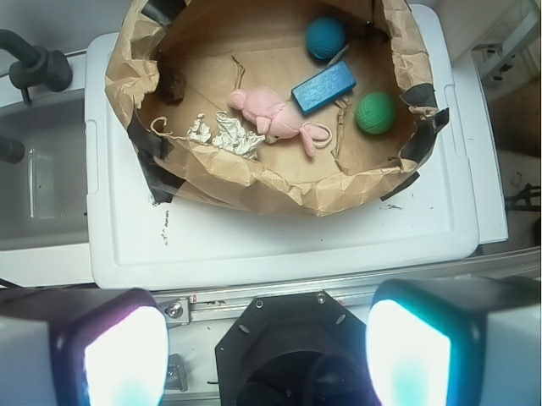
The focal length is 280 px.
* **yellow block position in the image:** No yellow block visible
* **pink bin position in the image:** No pink bin in this image
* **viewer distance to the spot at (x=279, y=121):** 12 in
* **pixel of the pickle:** Not in this picture
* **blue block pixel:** (x=323, y=87)
